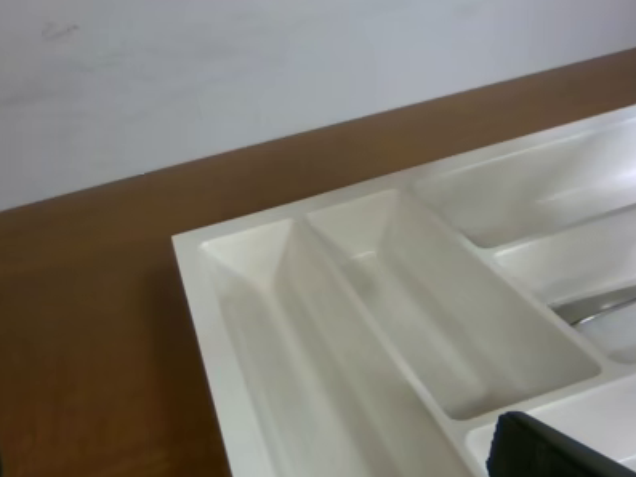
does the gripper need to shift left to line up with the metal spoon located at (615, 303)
no
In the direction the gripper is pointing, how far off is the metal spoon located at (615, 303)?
Roughly 7.9 inches ahead of the tips.
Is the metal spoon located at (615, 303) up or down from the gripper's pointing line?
The gripper should go down.
